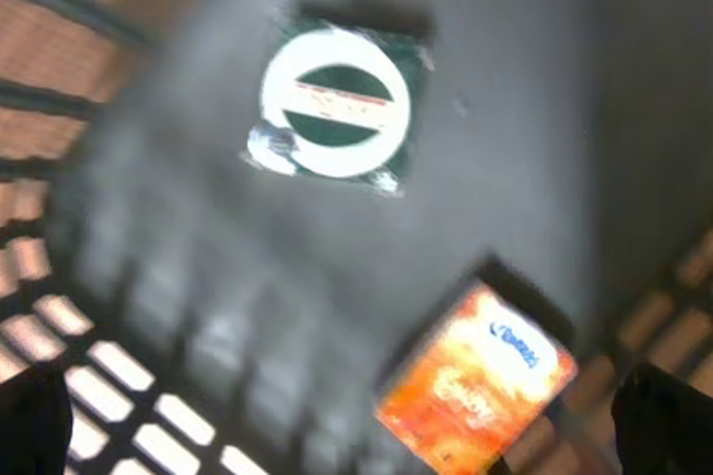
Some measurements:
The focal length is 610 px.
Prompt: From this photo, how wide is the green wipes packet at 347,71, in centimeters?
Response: 6.3 centimeters

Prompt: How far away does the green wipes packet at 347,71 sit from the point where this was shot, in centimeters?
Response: 24.2 centimeters

